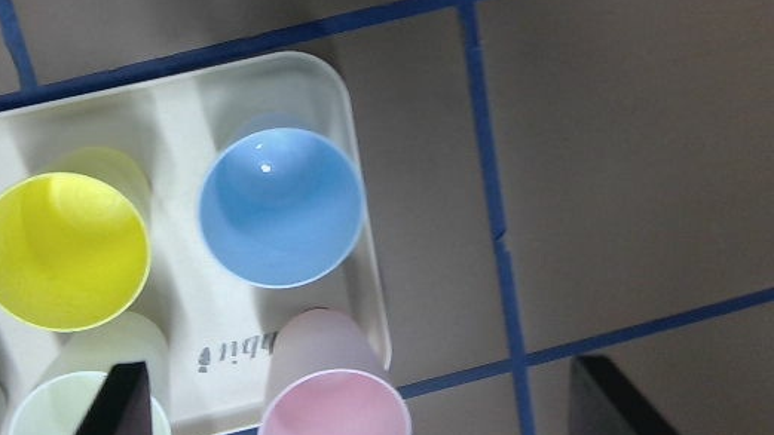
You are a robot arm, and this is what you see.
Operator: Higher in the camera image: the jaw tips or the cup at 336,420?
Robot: the jaw tips
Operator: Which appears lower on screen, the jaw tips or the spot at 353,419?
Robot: the spot at 353,419
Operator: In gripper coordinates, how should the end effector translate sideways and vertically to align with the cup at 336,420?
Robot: right by 0.4 centimetres, down by 11.8 centimetres
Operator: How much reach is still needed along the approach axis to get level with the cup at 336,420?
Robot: 18.6 centimetres
